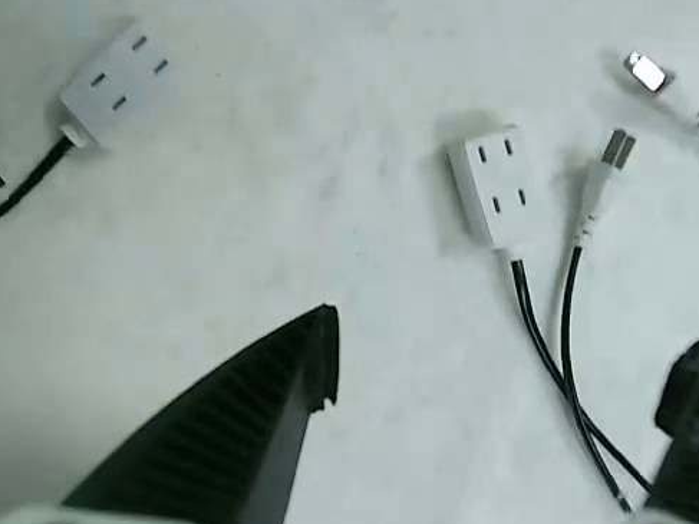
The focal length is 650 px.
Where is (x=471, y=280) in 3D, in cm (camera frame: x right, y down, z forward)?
(5.4, 0.8, 28.4)

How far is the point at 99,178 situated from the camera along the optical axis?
26.9 centimetres

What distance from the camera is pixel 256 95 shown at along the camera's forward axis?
0.891 feet

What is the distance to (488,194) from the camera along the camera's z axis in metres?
0.264

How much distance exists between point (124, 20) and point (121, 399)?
0.509 feet

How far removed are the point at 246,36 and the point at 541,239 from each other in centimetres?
15.4

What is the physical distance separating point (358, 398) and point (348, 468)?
3.1 centimetres

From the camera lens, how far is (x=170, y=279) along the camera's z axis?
27.3 cm

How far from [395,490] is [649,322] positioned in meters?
0.137

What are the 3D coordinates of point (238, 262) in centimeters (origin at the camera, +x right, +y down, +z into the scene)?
(-4.7, 0.0, 27.5)

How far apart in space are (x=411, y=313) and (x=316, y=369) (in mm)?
165

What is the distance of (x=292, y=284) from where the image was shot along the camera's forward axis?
0.911ft

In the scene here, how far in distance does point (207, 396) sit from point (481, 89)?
0.215 m

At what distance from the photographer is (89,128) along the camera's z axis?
265 millimetres

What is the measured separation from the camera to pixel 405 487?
28.7 centimetres

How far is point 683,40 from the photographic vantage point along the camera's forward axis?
0.285m

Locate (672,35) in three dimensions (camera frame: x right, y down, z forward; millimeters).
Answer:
(145, -102, 284)

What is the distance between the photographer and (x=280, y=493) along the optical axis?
0.339 feet
